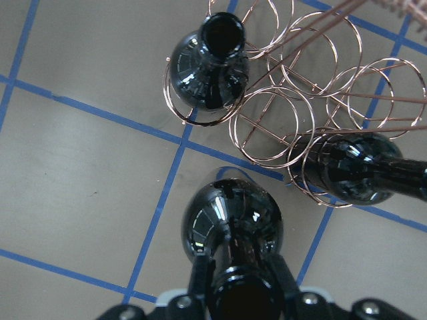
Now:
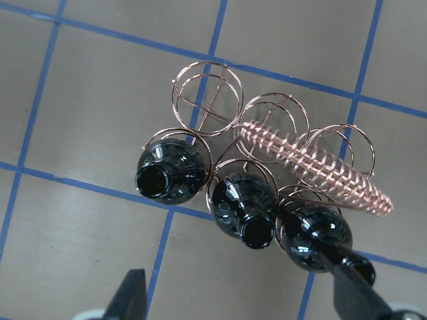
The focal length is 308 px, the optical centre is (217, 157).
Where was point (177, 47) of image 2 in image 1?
out of view
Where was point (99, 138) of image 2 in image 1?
[107, 54]
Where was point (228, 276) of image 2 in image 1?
hidden
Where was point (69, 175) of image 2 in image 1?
[69, 93]
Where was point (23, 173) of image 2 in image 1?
[16, 86]
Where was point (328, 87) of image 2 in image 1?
[371, 25]
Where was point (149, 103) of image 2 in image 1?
[168, 19]
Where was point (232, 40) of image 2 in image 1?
out of view
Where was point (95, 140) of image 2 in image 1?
[101, 56]
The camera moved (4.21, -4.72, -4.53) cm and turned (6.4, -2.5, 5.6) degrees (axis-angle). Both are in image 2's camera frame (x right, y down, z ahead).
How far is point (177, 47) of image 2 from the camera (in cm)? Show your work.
Same point in image 1: out of view, so can't triangulate
Estimated depth ≈ 47.5 cm
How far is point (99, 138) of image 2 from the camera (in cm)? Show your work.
Same point in image 1: (107, 54)
Lens distortion: small
Corrected for the turn = (107, 54) rotated by (-6.4, 2.5, -5.6) degrees = (117, 102)
Shift in y = 102 - 138 = -36 px
Pixels from centre = 102 - 157 = -55 px
Depth = (focal length * move down - pixels from centre * move ahead) / shift = (308 * (-4.72) - (-55) * (-4.53)) / (-36) = (-1453.76 - 249.15) / (-36) = -1702.91 / (-36) = 47.3 cm
